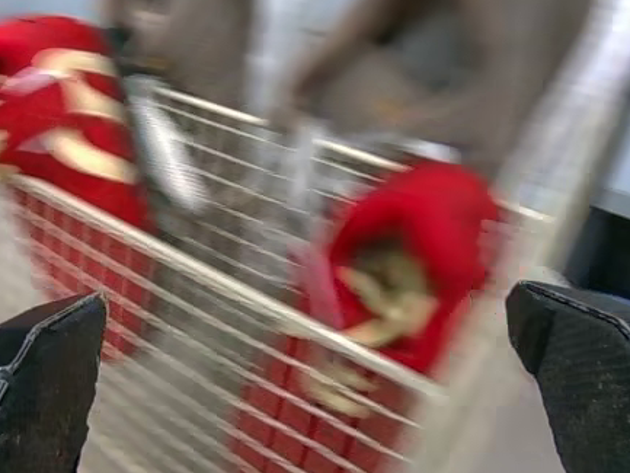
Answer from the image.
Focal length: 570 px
Guess how far the surface at x=573, y=428 is from the lens. Answer in centimeters. No need to be exact. Digits only.
Answer: 9
Compared with the surface at x=363, y=48, is the surface at x=434, y=221 farther from the camera?
Answer: No
Would you say the surface at x=579, y=296 or the surface at x=348, y=189 is farther from the camera?
Answer: surface at x=348, y=189
How much distance separates the camera from the surface at x=432, y=285? Answer in centimeters. No need to be exact. Digits only.
Answer: 18
